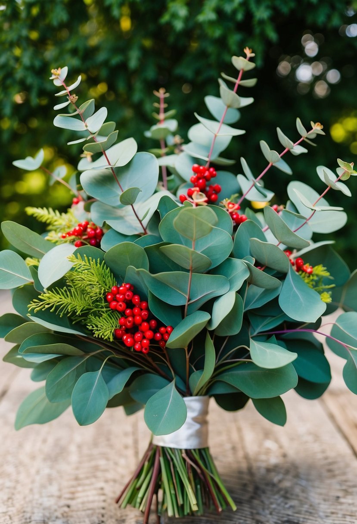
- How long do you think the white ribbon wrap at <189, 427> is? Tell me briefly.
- That's around 0.062 m.
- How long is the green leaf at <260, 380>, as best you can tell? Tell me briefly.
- 0.073 m, roughly.
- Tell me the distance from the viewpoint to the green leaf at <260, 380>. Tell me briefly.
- 0.570 m, roughly.
